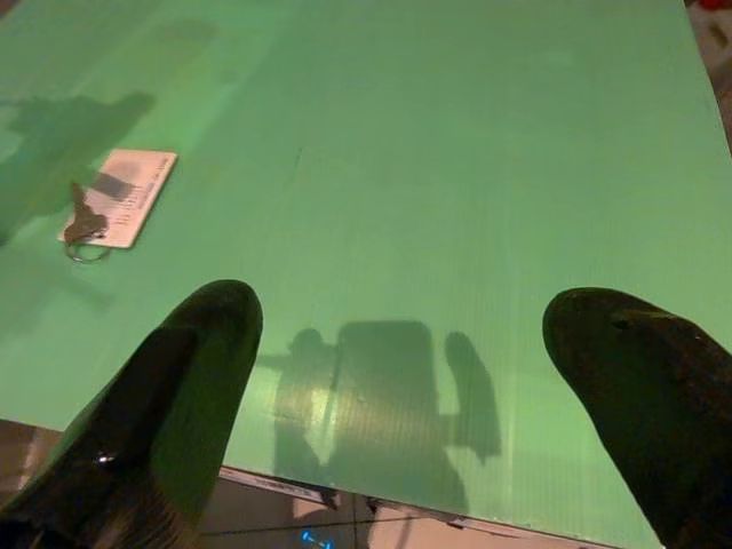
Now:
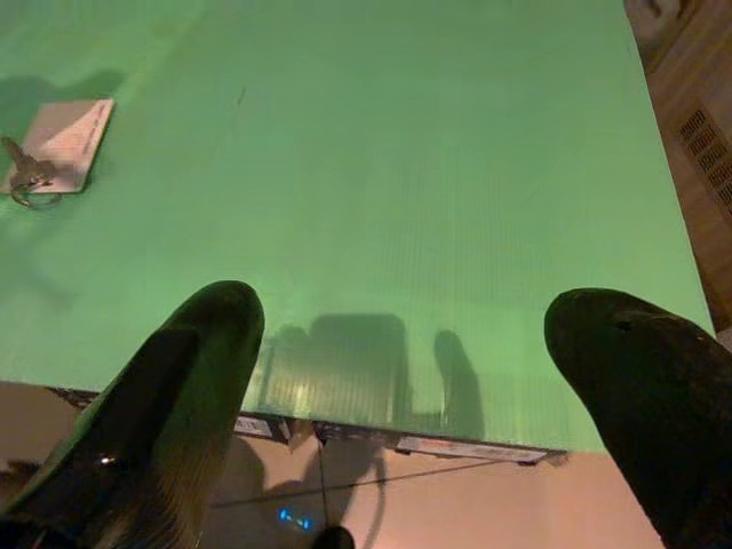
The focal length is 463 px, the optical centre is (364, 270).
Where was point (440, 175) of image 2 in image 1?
[495, 222]
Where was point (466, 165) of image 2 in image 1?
[522, 212]
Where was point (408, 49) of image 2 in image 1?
[466, 89]
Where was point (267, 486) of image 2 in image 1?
[297, 517]
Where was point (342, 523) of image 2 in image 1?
out of view
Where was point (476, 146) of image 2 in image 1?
[533, 193]
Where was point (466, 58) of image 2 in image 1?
[525, 100]
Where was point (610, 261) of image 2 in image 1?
hidden
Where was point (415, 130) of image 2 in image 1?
[470, 174]
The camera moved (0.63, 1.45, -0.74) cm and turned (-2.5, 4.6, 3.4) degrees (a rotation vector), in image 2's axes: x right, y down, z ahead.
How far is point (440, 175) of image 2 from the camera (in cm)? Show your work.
Same point in image 1: (495, 222)
Lens distortion: small
With the camera's turn undone = (495, 222) rotated by (2.5, -4.6, -3.4) degrees = (453, 196)
Shift in y = 196 − 175 = 21 px
Pixels from centre = 196 − 270 = -74 px
Depth = (focal length × move down − pixels from centre × move ahead) ÷ shift = (463 × 1.45 − (-74) × (-0.74)) ÷ 21 = (671.35 − 54.76) ÷ 21 = 616.59 ÷ 21 = 29.4 cm
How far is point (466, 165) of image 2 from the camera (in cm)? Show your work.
Same point in image 1: (522, 212)
Lens distortion: small
With the camera's turn undone = (522, 212) rotated by (2.5, -4.6, -3.4) degrees = (478, 185)
Shift in y = 185 − 165 = 20 px
Pixels from centre = 185 − 270 = -85 px
Depth = (focal length × move down − pixels from centre × move ahead) ÷ shift = (463 × 1.45 − (-85) × (-0.74)) ÷ 20 = (671.35 − 62.9) ÷ 20 = 608.45 ÷ 20 = 30.4 cm
